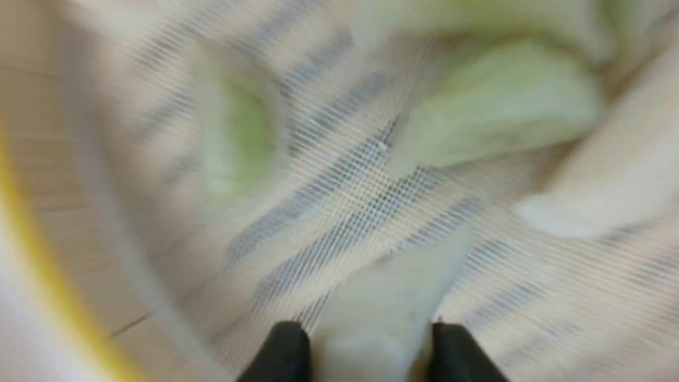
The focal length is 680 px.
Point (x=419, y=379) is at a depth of 10.6cm.
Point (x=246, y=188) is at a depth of 18.8cm.
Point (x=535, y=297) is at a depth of 18.5cm.
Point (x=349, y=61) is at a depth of 18.0cm.
